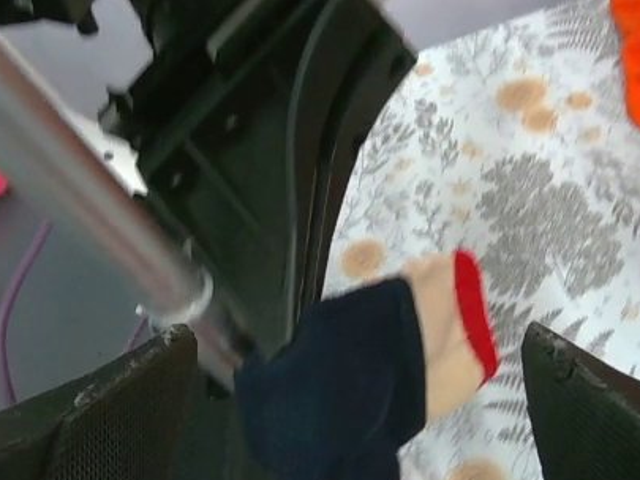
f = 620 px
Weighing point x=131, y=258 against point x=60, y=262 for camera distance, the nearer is point x=131, y=258.
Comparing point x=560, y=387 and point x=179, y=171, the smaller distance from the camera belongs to point x=560, y=387.
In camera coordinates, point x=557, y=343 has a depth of 5 inches.
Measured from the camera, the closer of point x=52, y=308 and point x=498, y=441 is point x=498, y=441.
